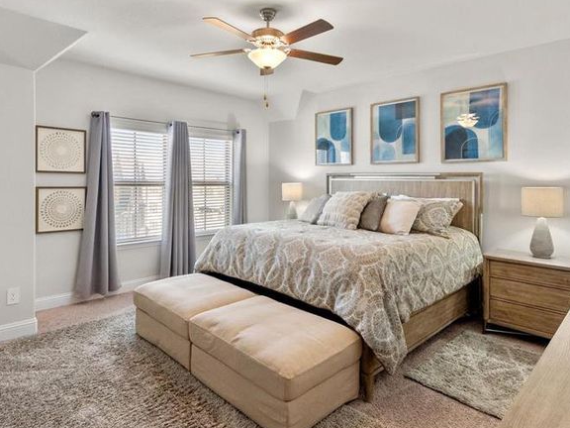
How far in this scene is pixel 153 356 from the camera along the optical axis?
2.84 meters

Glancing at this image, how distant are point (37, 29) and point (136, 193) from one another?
2141 mm

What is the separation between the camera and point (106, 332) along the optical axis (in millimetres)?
3248

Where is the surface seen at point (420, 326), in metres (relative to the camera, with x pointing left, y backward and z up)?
(-0.98, -2.89, -0.82)

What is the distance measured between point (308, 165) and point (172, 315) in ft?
11.0

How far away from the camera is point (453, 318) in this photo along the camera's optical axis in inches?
134

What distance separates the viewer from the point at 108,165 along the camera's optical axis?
4097mm

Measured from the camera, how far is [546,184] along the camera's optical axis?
3.57 meters

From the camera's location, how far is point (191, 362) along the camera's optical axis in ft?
8.26

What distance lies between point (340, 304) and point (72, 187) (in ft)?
10.4

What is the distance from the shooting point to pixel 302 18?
2.85m

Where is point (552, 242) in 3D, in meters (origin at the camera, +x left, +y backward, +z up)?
(-2.31, -3.42, -0.23)

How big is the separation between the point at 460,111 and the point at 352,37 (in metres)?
1.50

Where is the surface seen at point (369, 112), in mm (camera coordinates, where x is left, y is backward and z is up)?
(-1044, -4726, 1272)

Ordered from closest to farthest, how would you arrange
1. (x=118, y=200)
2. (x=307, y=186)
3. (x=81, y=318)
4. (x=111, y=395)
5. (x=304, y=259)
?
(x=111, y=395) → (x=304, y=259) → (x=81, y=318) → (x=118, y=200) → (x=307, y=186)

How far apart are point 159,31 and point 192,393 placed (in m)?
2.78

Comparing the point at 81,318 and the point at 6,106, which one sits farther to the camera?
the point at 81,318

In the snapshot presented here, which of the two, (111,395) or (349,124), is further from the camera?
(349,124)

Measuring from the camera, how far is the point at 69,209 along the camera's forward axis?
398 centimetres

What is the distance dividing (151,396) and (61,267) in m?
2.33

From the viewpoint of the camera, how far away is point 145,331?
3009 millimetres

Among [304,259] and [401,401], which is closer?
[401,401]

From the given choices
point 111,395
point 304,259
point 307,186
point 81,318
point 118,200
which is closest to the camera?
point 111,395
